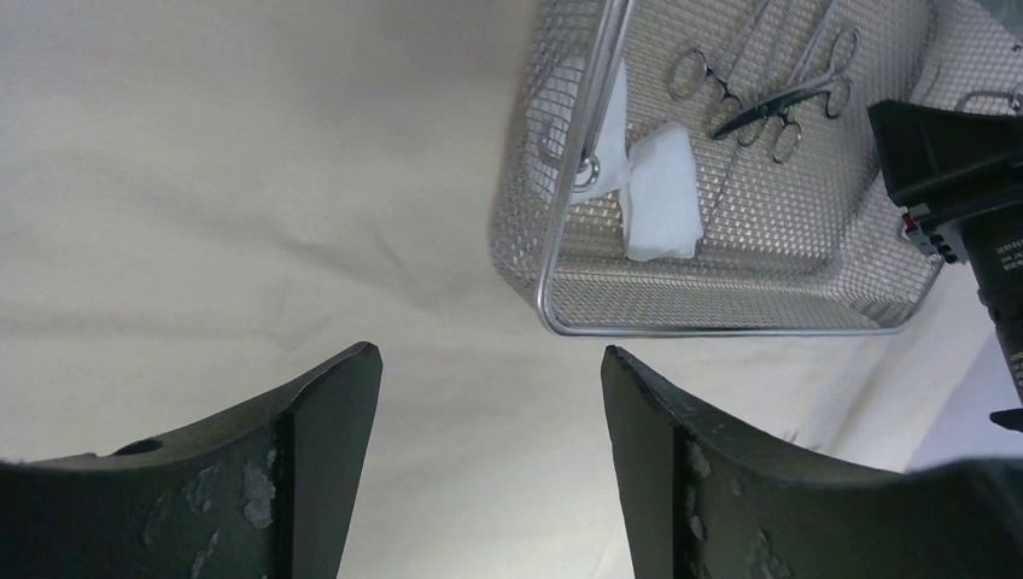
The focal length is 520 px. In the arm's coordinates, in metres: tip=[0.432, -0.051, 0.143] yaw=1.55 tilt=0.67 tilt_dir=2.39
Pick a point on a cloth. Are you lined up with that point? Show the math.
Cloth: pixel (659, 198)
Where the gripper would land if lowered vertically: (378, 238)
Error right in the image ~ 0.156 m
Error up in the image ~ 0.008 m
Image right, in the arm's axes = (cos(yaw), sin(yaw)) = (cos(1.55), sin(1.55)) = (0.021, 1.000)
Image up, in the arm's axes = (-sin(yaw), cos(yaw)) = (-1.000, 0.021)
Move = error right * image right + error up * image up = 0.156 * (0.021, 1.000) + 0.008 * (-1.000, 0.021) = (-0.005, 0.156) m
Goal = tip + move = (0.432, -0.051) + (-0.005, 0.156) = (0.427, 0.105) m
Distance to move = sqrt((-0.005)**2 + 0.156**2) = 0.156 m
Lined up (within 0.02 m)? 0.156 >= 0.02, so no
